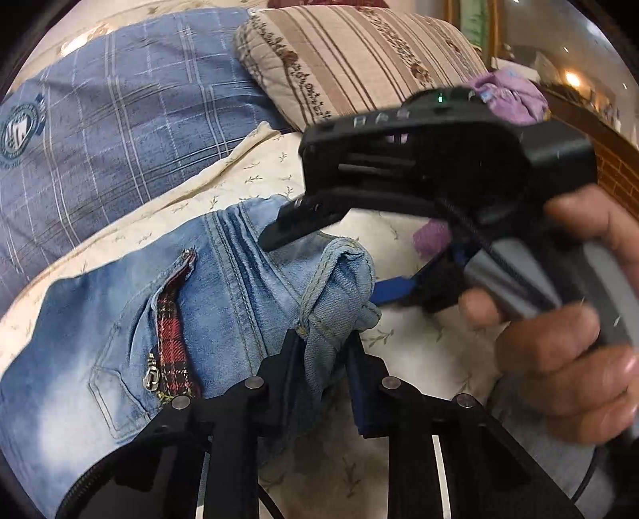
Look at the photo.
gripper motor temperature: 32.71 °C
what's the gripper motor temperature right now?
32.71 °c

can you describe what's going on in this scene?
black gripper jaws are closed around a bunched-up part of some blue denim lying on a pale floral cover. a hand on the right is holding a black and grey device, and there are pillows or cushions at the back, one blue and one striped.

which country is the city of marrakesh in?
morocco

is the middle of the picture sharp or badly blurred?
fairly sharp

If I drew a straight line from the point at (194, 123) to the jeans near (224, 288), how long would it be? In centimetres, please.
Approximately 34 centimetres

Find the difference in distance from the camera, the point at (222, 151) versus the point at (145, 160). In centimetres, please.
Approximately 7 centimetres

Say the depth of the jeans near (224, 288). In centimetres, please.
Approximately 14 centimetres

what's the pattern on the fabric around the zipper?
it's a red and dark plaid.

